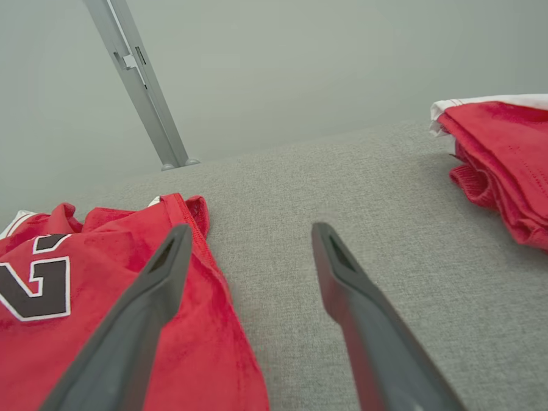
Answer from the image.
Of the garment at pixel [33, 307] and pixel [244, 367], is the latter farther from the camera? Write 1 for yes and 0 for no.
0
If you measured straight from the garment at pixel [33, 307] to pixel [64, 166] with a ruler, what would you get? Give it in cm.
about 68.6 centimetres
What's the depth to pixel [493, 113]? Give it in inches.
about 9.9 inches
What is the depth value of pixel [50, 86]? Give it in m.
about 0.617 metres
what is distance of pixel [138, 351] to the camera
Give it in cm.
about 6.3 centimetres
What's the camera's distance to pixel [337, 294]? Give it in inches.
about 3.4 inches
